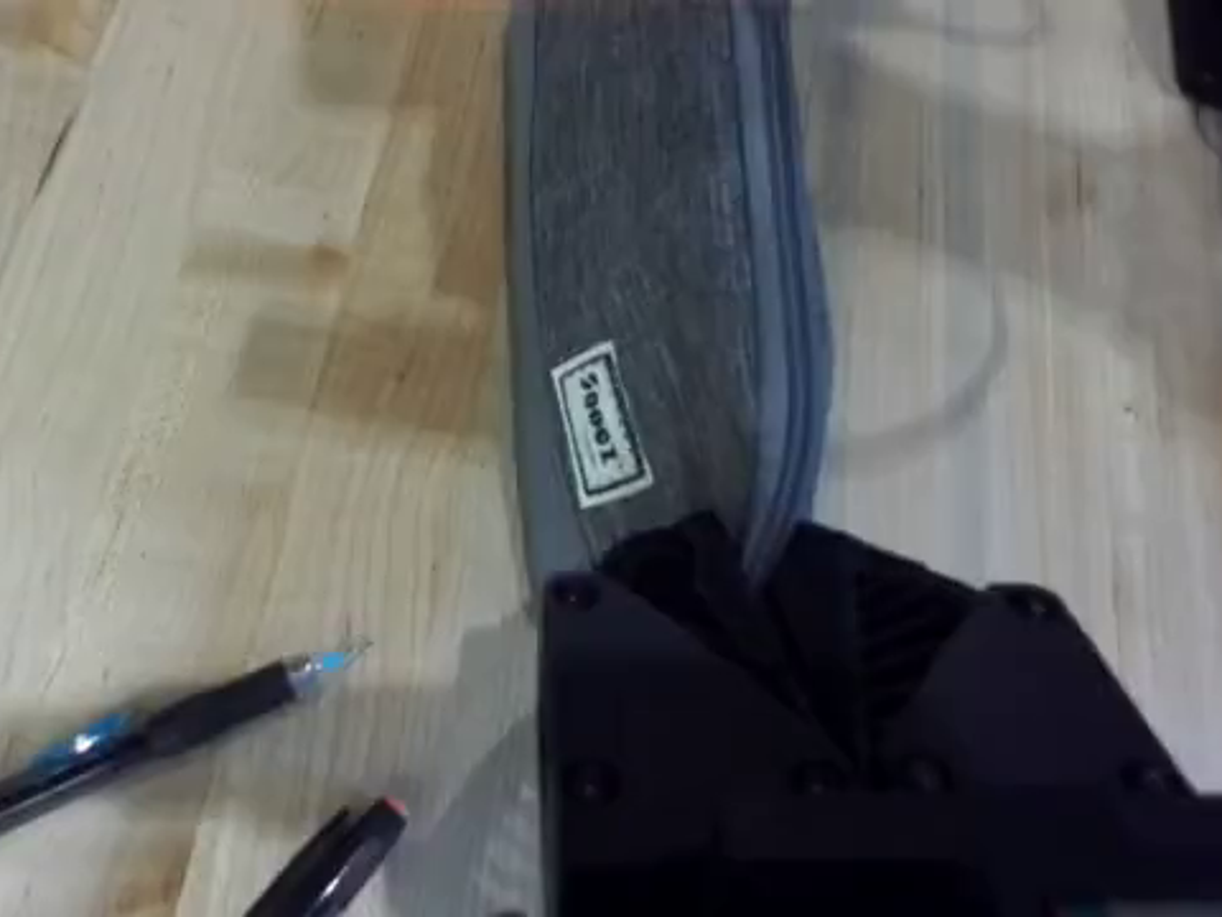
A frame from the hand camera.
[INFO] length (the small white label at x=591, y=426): 4 cm.
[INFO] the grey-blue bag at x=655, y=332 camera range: 21 cm.
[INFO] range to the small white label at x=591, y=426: 22 cm.
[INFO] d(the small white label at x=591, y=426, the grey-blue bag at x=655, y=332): 3 cm.
